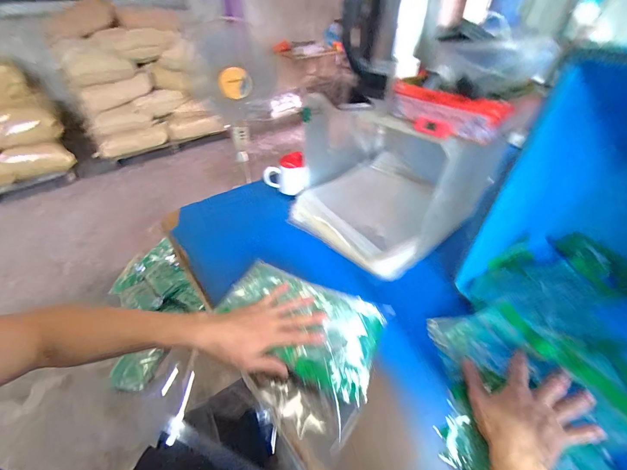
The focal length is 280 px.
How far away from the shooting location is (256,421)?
1.318 feet

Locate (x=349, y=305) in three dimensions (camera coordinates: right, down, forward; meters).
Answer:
(0.062, 0.122, 0.484)

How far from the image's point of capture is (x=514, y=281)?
1.750 ft

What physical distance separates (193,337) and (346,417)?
23.9cm

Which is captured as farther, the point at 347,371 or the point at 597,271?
the point at 597,271

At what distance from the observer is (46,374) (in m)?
1.088

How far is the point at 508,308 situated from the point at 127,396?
51.66 inches

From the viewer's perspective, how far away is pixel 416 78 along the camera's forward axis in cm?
50.6

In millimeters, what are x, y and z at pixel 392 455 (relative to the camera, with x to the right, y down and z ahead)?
(101, 283, 359)

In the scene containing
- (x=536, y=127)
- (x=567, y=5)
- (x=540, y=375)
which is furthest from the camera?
(x=567, y=5)

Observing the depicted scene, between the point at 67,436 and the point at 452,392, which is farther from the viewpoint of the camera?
the point at 67,436

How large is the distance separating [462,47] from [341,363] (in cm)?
53.9

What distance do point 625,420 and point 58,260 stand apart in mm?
2582

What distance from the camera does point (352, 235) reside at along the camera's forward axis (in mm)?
687

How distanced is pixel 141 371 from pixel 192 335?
98.6 cm

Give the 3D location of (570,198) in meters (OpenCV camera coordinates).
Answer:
(0.540, -0.077, 0.587)

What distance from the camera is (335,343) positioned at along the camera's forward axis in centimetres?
43.7

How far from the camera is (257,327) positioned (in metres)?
0.433

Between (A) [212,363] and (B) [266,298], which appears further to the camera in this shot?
(A) [212,363]

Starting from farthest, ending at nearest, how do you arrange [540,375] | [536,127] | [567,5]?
1. [567,5]
2. [536,127]
3. [540,375]

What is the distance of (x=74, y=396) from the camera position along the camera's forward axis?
3.486ft

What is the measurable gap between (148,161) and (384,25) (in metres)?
2.399

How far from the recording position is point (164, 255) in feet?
5.114
